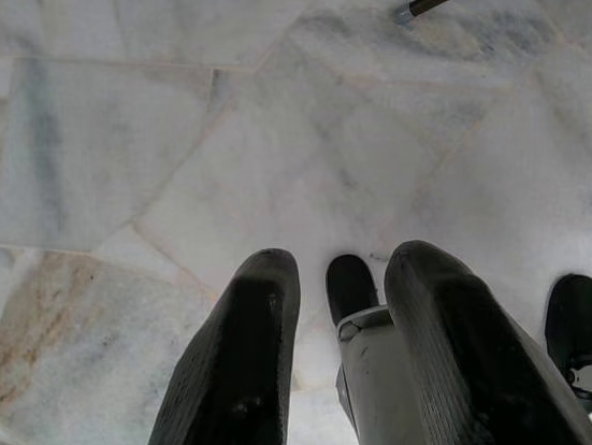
(1) What distance is the grey marble floor at pixel (179, 137) from the camera at?
Solution: 68.9 cm
(2) What is the distance between point (211, 261) and the grey marble floor at pixel (179, 137), measured point to point?
Solution: 20.0 cm
(3) From the camera's point of view, is point (211, 261) more than 120 cm away?
Solution: No
(4) In this picture, how far from the camera is point (75, 309)?
Solution: 69.0 cm
